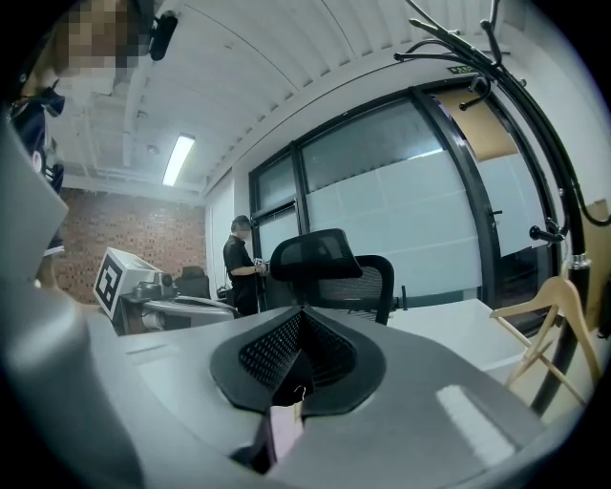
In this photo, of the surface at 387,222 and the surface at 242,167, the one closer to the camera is the surface at 387,222.
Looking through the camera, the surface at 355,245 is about 1.33 meters away.
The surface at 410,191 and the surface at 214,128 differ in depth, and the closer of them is the surface at 410,191.
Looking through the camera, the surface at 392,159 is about 1.16 meters away.
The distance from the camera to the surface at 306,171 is 1.72 meters.
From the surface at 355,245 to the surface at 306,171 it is 1.10 meters.
